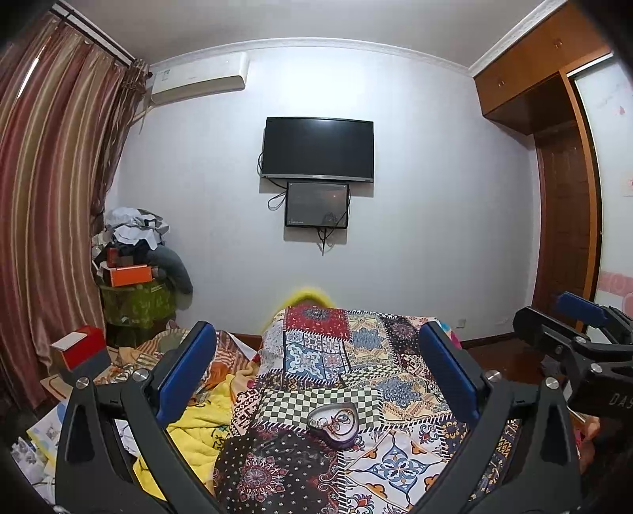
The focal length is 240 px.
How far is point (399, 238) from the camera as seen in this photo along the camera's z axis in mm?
1606

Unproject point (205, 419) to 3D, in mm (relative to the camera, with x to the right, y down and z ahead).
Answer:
(-246, 363, 401)

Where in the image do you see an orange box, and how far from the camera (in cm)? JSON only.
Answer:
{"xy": [132, 274], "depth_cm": 111.5}

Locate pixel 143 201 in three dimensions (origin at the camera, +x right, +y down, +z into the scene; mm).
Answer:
(-1367, -420, 1526)

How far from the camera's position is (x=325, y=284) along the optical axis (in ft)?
5.368

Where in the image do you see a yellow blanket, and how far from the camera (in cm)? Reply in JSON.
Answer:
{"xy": [197, 426], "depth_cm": 37.4}

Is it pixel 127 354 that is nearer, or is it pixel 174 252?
pixel 127 354

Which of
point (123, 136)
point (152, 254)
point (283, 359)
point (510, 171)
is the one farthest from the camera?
point (510, 171)

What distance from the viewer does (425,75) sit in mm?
1468

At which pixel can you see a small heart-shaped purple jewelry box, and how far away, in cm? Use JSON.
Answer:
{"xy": [334, 426], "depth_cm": 36.7}

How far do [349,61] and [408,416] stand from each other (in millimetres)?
2125

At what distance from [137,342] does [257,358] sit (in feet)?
3.673

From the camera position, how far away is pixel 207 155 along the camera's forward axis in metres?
1.519

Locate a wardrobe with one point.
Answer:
(561, 197)

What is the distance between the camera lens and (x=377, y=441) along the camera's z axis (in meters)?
0.340

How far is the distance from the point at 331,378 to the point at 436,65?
2.400m

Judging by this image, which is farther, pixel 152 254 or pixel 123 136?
pixel 123 136

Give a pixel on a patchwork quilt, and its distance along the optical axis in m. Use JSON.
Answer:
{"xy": [356, 356], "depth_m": 0.751}

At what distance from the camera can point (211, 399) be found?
57.0cm

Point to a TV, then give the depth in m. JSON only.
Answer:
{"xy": [318, 149], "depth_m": 1.473}

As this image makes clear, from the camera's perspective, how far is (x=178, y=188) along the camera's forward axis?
1.533 m

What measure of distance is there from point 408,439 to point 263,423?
27.3 centimetres

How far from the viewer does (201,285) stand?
160.7 cm
